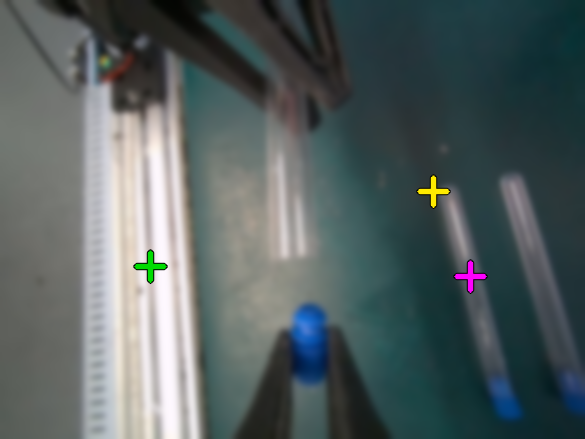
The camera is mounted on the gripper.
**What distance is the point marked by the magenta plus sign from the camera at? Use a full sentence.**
The camera sees the point marked by the magenta plus sign at a depth of 20 cm.

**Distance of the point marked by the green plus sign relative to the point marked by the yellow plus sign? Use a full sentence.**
Going straight from the point marked by the yellow plus sign to the point marked by the green plus sign covers 30 cm.

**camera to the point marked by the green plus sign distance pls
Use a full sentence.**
Along the camera's viewing axis, the point marked by the green plus sign is 28 cm out.

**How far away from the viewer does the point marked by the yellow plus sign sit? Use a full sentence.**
From the viewpoint of this photo, the point marked by the yellow plus sign is 21 cm away.

